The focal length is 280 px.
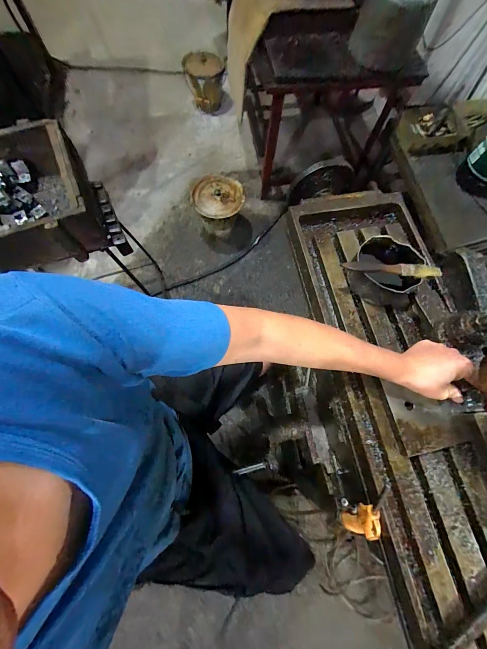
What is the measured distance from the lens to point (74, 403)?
0.695 feet

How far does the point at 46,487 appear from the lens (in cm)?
19.8

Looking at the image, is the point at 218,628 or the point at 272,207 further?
the point at 272,207

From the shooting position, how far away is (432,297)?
456 millimetres

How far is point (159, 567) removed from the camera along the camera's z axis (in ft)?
1.652

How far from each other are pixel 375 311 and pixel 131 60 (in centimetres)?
265.4

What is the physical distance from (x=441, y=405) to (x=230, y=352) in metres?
0.341

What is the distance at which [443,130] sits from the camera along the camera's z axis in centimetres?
116.2

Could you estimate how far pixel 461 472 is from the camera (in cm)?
41.1

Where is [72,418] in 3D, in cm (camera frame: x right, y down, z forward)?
(-12.8, 7.0, 21.2)

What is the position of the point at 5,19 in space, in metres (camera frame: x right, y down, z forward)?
(-1.277, -1.643, 1.475)

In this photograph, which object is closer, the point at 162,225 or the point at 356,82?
the point at 356,82

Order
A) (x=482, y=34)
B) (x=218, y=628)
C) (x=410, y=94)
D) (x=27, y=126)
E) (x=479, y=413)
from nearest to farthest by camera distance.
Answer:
(x=479, y=413)
(x=27, y=126)
(x=218, y=628)
(x=482, y=34)
(x=410, y=94)

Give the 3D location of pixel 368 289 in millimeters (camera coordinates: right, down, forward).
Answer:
(209, -59, 466)

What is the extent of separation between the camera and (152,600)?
117.5 centimetres

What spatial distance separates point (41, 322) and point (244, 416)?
45.59 inches

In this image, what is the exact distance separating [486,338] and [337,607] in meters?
1.265

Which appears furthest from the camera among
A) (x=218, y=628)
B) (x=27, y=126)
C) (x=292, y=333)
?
(x=218, y=628)

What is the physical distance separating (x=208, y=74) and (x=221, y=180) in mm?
788

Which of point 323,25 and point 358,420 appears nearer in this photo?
point 358,420

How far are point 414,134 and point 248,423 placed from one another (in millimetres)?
1459

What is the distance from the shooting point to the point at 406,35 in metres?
0.982

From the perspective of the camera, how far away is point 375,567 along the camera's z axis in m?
1.091
